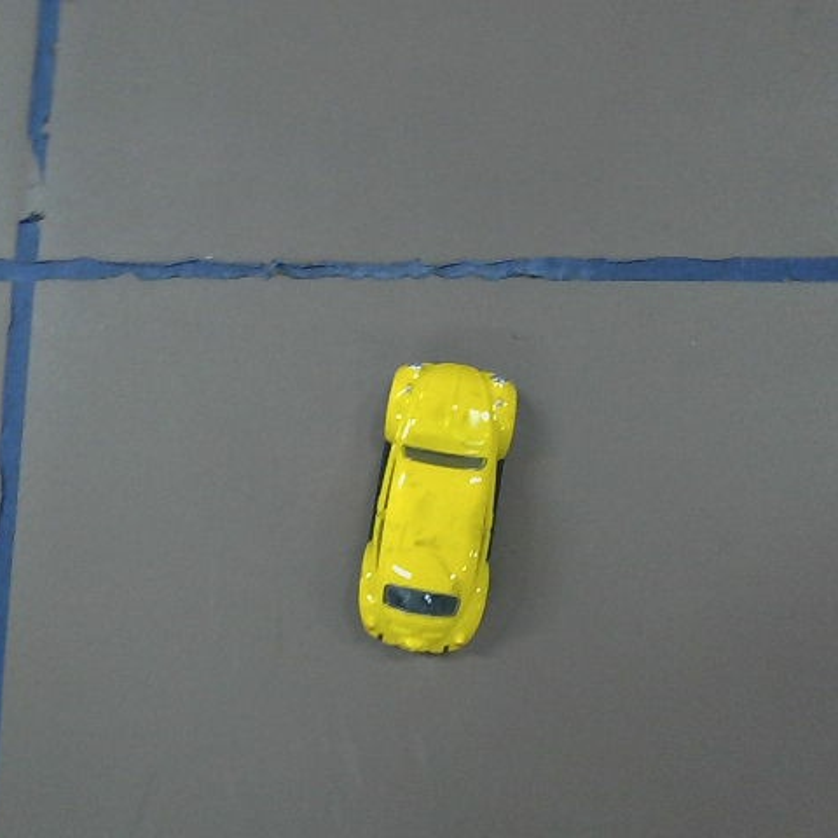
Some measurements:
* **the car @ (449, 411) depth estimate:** 29 centimetres
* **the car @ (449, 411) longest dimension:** 11 centimetres
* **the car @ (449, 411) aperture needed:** 4 centimetres
